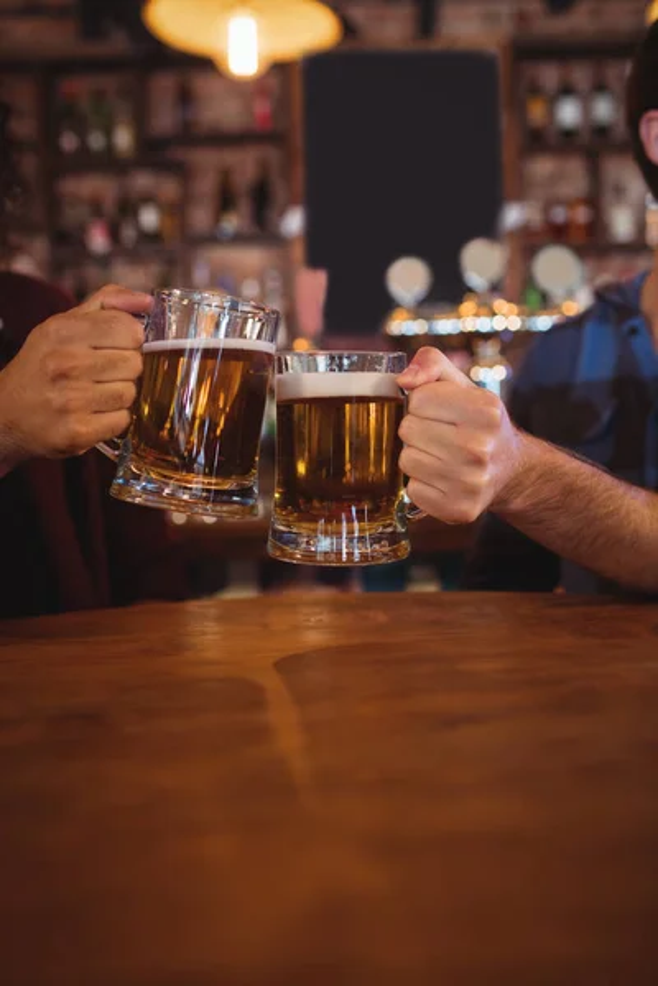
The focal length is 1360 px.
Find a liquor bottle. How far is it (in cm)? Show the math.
Location: (602, 107)
Edge pixels: (601, 66), (602, 138)
Apparent span = √((602 - 601)² + (138 - 66)²) = 72 px
Actual span ≈ 19.7 cm
Depth = focal length × actual span / apparent span = 1360 × 19.7 / 72 = 372.1 cm
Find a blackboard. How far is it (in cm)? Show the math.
Location: (397, 170)
Edge pixels: (361, 331), (426, 51)
Apparent span = √((426 - 361)² + (331 - 51)²) = 287 px
Actual span ≈ 80.4 cm
Depth = focal length × actual span / apparent span = 1360 × 80.4 / 287 = 381.0 cm
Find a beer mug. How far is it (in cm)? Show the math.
Location: (198, 406)
Edge pixels: (178, 510), (219, 293)
Apparent span = √((219 - 178)² + (510 - 293)²) = 221 px
Actual span ≈ 16.6 cm
Depth = focal length × actual span / apparent span = 1360 × 16.6 / 221 = 102.2 cm
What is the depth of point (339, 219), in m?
3.819
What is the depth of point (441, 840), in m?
0.654
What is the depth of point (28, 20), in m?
3.967
